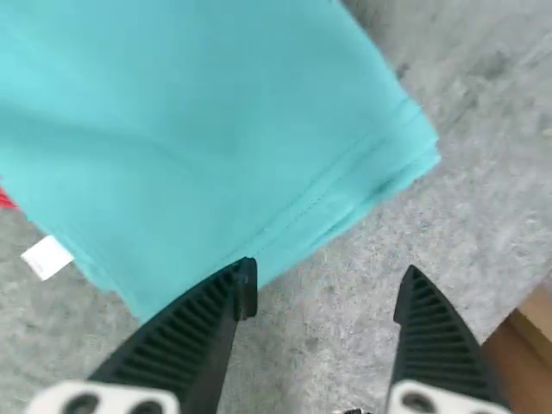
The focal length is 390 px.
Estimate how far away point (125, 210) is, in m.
0.163
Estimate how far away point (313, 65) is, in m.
0.143
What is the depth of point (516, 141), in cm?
20.9
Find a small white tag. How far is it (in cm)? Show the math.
Position in the image: (47, 256)
Edge pixels: (32, 269), (61, 245)
Apparent span = sqrt((61 - 32)^2 + (269 - 245)^2) = 38 px
Physical span ≈ 1.6 cm
Depth = focal length * physical span / apparent span = 390 * 1.6 / 38 = 16.4 cm
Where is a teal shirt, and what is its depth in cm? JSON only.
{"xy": [198, 122], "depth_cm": 16.2}
